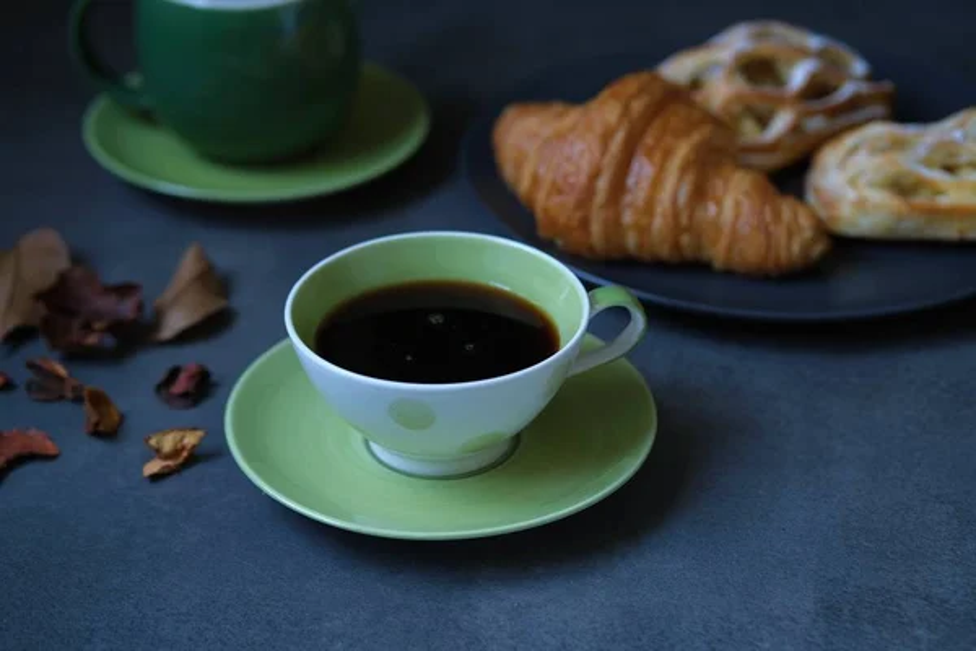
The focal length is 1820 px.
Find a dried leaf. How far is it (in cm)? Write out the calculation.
Pixel: (88, 311)
Opposite edges: (41, 319), (142, 303)
Size in pixels = sqrt((142 - 41)^2 + (319 - 303)^2) = 102 px
Actual size ≈ 4.0 cm
Distance from the camera = focal length * actual size / size in pixels = 1820 * 4.0 / 102 = 71.4 cm
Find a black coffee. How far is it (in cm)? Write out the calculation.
Pixel: (436, 334)
Opposite edges: (316, 334), (557, 334)
Size in pixels = 557 - 316 = 241 px
Actual size ≈ 8.1 cm
Distance from the camera = focal length * actual size / size in pixels = 1820 * 8.1 / 241 = 61.2 cm
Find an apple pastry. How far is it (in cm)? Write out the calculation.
Pixel: (779, 88)
Opposite edges: (657, 67), (890, 108)
Size in pixels = sqrt((890 - 657)^2 + (108 - 67)^2) = 237 px
Actual size ≈ 10.5 cm
Distance from the camera = focal length * actual size / size in pixels = 1820 * 10.5 / 237 = 80.6 cm
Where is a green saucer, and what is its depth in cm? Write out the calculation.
Pixel: (436, 506)
Opposite edges: (231, 451), (644, 458)
Size in pixels = sqrt((644 - 231)^2 + (458 - 451)^2) = 413 px
Actual size ≈ 13.8 cm
Distance from the camera = focal length * actual size / size in pixels = 1820 * 13.8 / 413 = 60.8 cm
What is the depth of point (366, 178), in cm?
79.2
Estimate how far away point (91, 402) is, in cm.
65.7
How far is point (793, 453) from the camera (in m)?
0.641
